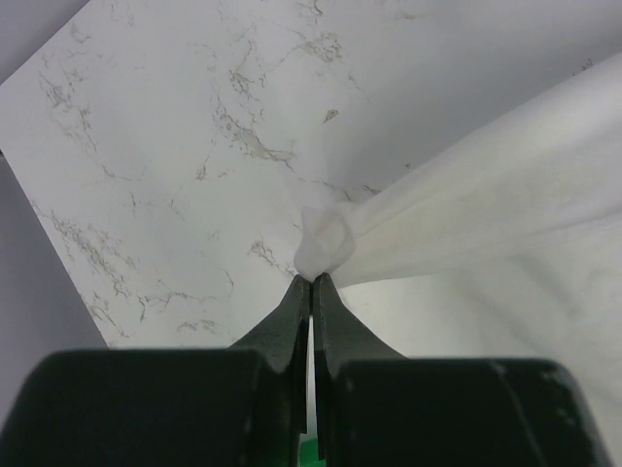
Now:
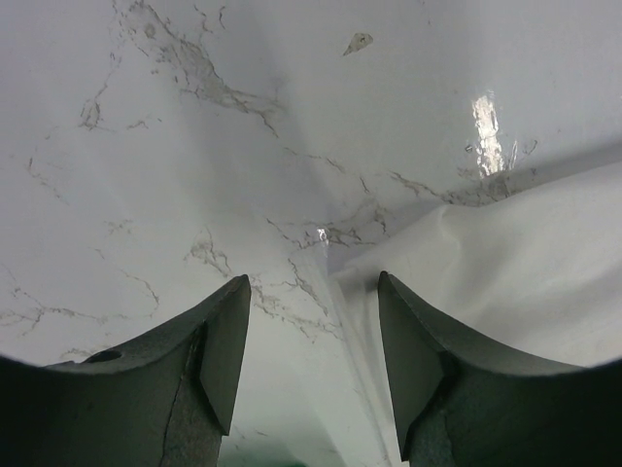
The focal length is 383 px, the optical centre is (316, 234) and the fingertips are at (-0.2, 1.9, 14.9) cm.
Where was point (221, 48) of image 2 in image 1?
[262, 129]
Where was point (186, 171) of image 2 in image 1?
[247, 198]
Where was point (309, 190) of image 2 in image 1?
[314, 201]
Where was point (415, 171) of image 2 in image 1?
[376, 183]
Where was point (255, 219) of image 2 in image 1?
[285, 223]
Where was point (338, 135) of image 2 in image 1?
[327, 167]
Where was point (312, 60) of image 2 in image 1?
[307, 128]
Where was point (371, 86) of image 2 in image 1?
[341, 137]
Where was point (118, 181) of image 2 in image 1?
[213, 207]
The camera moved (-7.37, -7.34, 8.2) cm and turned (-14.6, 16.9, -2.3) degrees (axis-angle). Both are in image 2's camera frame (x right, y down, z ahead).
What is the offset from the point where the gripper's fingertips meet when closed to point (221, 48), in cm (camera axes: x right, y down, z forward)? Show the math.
Match in image 1: (262, 129)
Lens distortion: small
Without the rotation = (262, 129) rotated by (14.6, -16.9, 2.3) degrees = (130, -10)
Parallax in x = 130 - 221 = -91 px
Pixels from centre = 130 - 316 = -186 px
Depth = (focal length * move right - pixels from centre * move ahead) / parallax = (383 * (-7.37) - (-186) * 8.2) / (-91) = (-2822.71 - (-1525.2)) / (-91) = -1297.51 / (-91) = 14.3 cm
Right of the camera = (x - centre x) * depth / focal length = (221 - 316) * 14.3 / 383 = -3.5 cm
Down from the camera = (y - centre y) * depth / focal length = (48 - 234) * 14.3 / 383 = -6.9 cm
From the fingertips = (right, down, depth) - fingertips = (-3.5, -6.9, 14.3) - (-0.2, 1.9, 14.9) = (-3.3, -8.8, -0.6) cm
Would the fingertips close on that exact spot? no
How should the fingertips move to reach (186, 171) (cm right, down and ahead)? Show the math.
Match in image 1: (247, 198)
Lens distortion: small
Without the rotation = (247, 198) rotated by (14.6, -16.9, 2.3) degrees = (114, 78)
Parallax in y = 78 - 171 = -93 px
Pixels from centre = 78 - 234 = -156 px
Depth = (focal length * move down - pixels from centre * move ahead) / parallax = (383 * (-7.34) - (-156) * 8.2) / (-93) = (-2811.22 - (-1279.2)) / (-93) = -1532.02 / (-93) = 16.5 cm
Right of the camera = (x - centre x) * depth / focal length = (186 - 316) * 16.5 / 383 = -5.6 cm
Down from the camera = (y - centre y) * depth / focal length = (171 - 234) * 16.5 / 383 = -2.7 cm
From the fingertips = (right, down, depth) - fingertips = (-5.6, -2.7, 16.5) - (-0.2, 1.9, 14.9) = (-5.4, -4.6, 1.6) cm
Would the fingertips close on that exact spot? no
